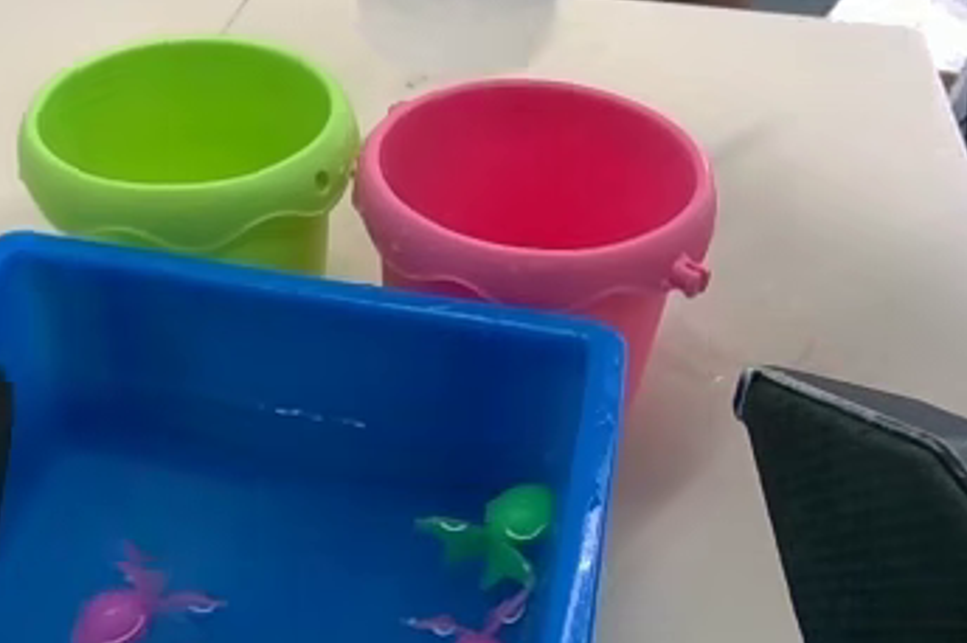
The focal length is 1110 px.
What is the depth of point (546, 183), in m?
0.420
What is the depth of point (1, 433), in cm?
9.4
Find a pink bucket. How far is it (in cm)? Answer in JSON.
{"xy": [532, 195], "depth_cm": 42.2}
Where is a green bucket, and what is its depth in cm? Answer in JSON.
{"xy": [209, 147], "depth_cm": 45.5}
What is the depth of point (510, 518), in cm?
32.0
